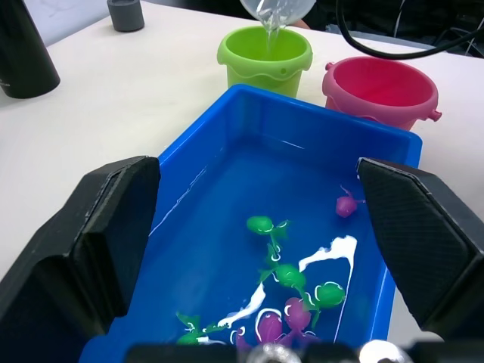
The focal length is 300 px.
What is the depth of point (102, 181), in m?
0.070
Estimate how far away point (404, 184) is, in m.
0.074
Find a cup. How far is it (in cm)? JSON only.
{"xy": [273, 68], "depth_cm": 33.1}
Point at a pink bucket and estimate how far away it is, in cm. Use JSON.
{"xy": [387, 92], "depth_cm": 35.3}
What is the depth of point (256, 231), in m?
0.260
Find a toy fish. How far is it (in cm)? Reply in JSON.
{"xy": [346, 204], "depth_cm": 27.9}
